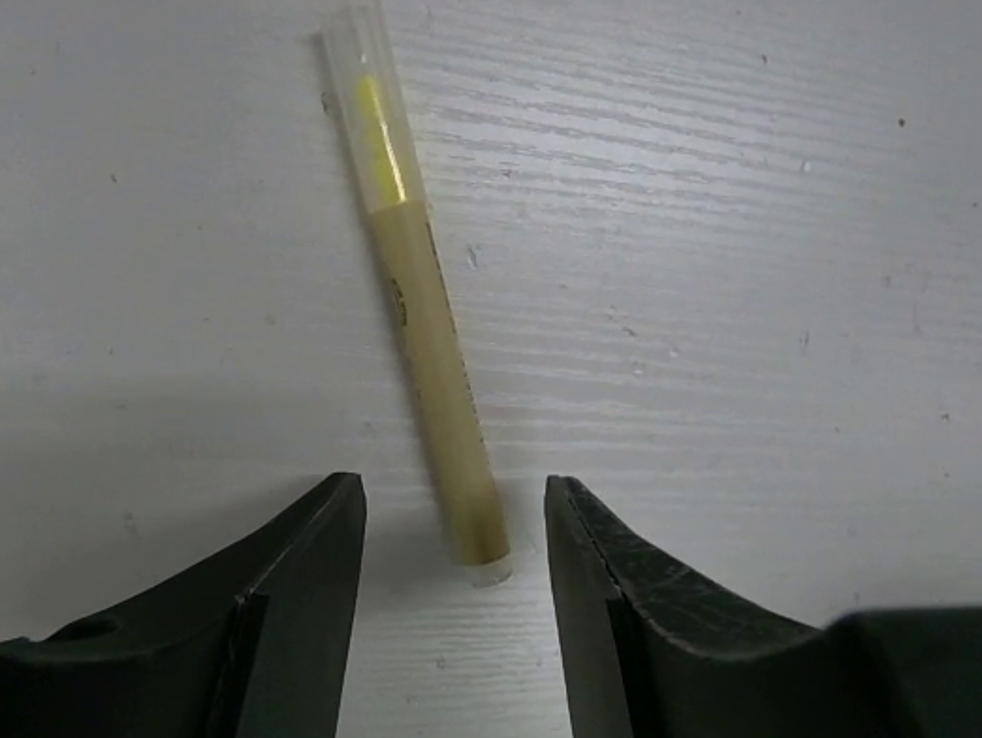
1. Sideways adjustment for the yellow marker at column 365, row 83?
Left by 1.7 cm
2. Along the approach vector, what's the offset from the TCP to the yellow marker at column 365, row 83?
6.4 cm
